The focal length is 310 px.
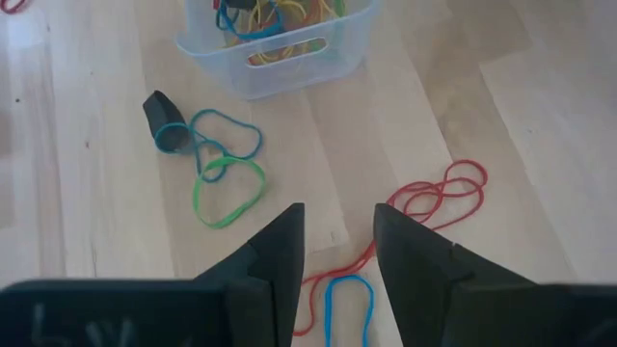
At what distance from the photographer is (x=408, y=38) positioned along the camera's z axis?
27.0 cm

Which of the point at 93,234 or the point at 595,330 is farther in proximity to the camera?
the point at 93,234

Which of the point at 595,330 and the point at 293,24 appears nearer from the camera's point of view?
the point at 595,330

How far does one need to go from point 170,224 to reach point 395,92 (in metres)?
0.21

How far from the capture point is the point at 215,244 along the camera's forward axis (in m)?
0.25

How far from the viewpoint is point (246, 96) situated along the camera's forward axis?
0.884ft

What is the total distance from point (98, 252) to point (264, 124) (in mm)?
174

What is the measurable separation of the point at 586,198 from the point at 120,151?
1.226ft

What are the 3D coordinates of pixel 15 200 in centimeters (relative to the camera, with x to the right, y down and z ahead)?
(-26.2, 2.3, 27.8)

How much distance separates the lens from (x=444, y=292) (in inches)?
2.47

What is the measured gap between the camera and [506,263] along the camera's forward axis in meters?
0.22

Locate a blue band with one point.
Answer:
(347,301)

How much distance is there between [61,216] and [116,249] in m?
0.06

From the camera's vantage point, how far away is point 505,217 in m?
0.23

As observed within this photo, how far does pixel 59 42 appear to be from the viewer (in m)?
0.32

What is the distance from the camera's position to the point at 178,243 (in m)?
0.25

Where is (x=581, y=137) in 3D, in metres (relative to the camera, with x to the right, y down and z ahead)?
(0.207, -0.028, 0.233)

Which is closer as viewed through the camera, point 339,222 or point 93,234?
point 339,222
